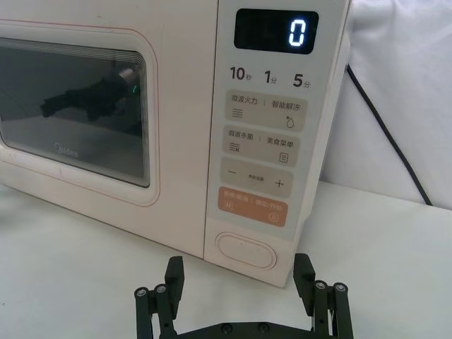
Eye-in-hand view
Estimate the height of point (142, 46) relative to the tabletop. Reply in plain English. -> Measured up from the tabletop, point (142, 46) is at 8.1 inches.
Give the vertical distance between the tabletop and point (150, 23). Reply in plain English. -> Relative to the tabletop, the height of point (150, 23) is 8.7 inches.
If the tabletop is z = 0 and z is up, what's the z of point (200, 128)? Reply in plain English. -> Measured up from the tabletop, point (200, 128) is at 5.8 inches.
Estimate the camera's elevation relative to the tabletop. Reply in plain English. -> The camera is 8.1 inches above the tabletop.
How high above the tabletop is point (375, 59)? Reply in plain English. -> Measured up from the tabletop, point (375, 59) is at 8.5 inches.
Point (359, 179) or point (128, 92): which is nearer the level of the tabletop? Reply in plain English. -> Of point (359, 179) and point (128, 92), point (359, 179) is lower.
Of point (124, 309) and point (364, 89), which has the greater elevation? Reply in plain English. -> The one that's higher is point (364, 89).
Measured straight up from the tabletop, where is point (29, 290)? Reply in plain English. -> Relative to the tabletop, the height of point (29, 290) is 0.0 inches.
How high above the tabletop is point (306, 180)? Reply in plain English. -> Point (306, 180) is 4.8 inches above the tabletop.
